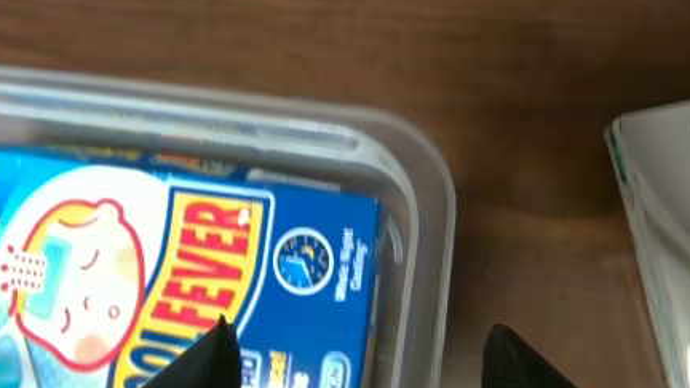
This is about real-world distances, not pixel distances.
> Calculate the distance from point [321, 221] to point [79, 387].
~104mm.
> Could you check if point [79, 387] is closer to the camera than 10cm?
No.
